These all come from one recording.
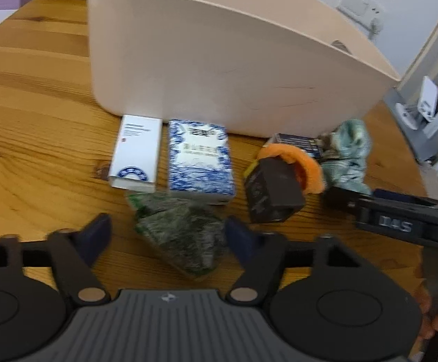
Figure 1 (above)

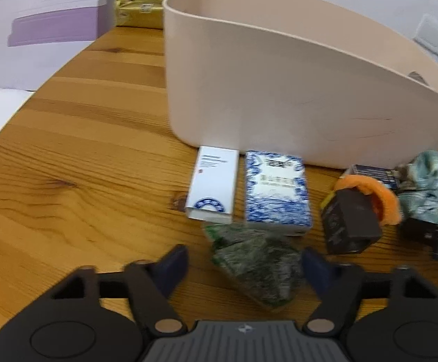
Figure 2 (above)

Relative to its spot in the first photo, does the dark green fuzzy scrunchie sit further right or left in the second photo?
Right.

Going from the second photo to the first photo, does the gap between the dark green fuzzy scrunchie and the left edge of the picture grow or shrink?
Shrink.

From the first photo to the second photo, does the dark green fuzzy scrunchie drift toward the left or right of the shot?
Right.

